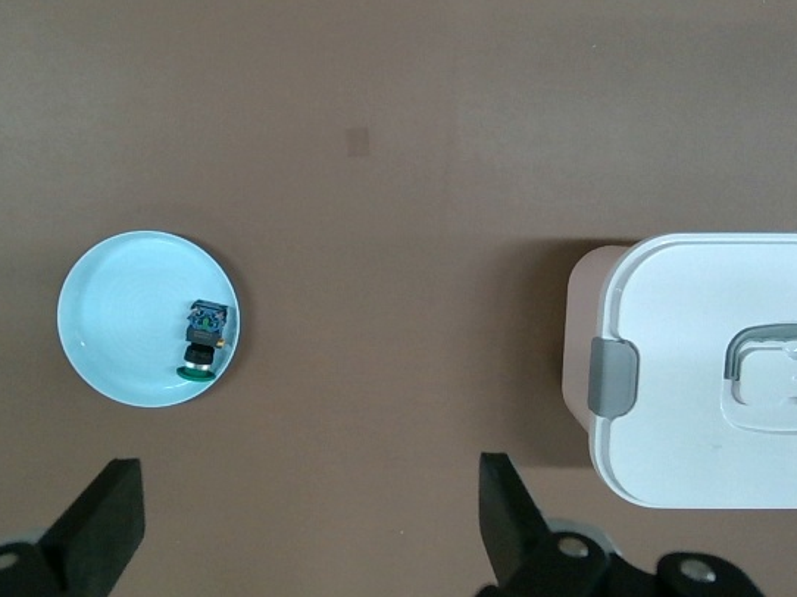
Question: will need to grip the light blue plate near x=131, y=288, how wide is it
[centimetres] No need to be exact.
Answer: 18 centimetres

